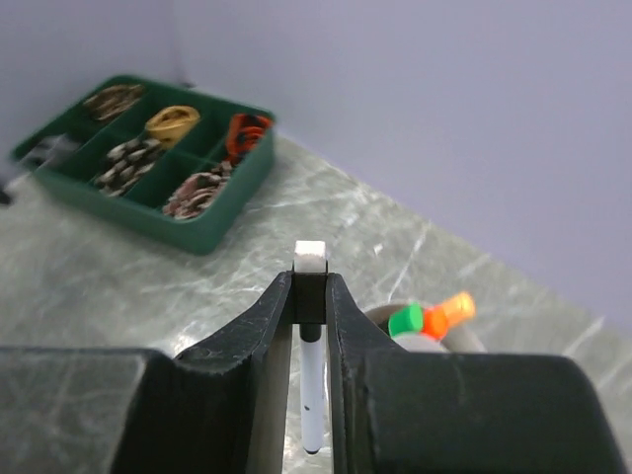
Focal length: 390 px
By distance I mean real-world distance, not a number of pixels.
Give me the direct distance from the point at 201,325 to the point at 151,426. Answer in a sentence. Answer: The point at 201,325 and the point at 151,426 are 453 millimeters apart.
Distance of the point at 151,426 from camera < 20 millimeters? Answer: no
Say whether the point at 56,134 sits closer to the lens than the point at 78,187 does. Answer: no
Is the point at 201,325 less than 900 millimeters away from where the picture was taken? Answer: yes
Estimate the camera's range to the point at 17,171. Answer in a sentence. Answer: From the lens, the point at 17,171 is about 621 millimeters away.
